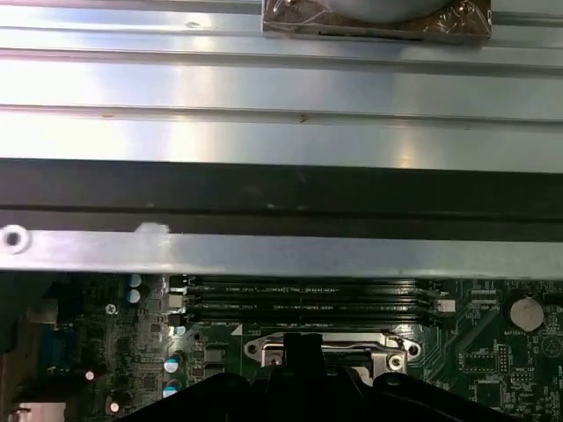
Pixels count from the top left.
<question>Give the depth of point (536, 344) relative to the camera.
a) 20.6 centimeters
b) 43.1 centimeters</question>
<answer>a)</answer>
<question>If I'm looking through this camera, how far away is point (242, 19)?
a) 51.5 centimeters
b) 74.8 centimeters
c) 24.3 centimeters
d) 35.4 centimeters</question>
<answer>c)</answer>
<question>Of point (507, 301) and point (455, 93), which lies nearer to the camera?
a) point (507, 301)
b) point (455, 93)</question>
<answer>a)</answer>
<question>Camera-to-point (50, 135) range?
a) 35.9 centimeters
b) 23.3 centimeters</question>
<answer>b)</answer>
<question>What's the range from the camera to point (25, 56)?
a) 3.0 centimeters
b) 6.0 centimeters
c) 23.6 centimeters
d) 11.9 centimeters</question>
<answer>c)</answer>
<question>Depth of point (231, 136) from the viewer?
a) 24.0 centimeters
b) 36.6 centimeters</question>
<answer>a)</answer>
